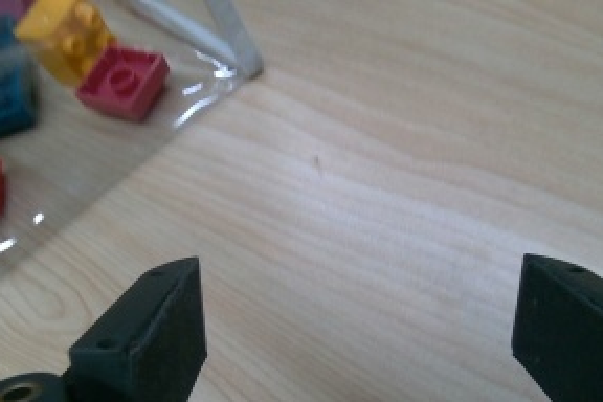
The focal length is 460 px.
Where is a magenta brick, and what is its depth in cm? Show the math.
Location: (122, 88)
Edges: (94, 67), (157, 94)
Apparent size = sqrt((157 - 94)**2 + (94 - 67)**2) = 69 px
Physical size ~ 3.2 cm
Depth = focal length * physical size / apparent size = 460 * 3.2 / 69 = 21.3 cm
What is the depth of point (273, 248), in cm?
17.4
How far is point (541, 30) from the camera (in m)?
0.206
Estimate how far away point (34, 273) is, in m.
0.181
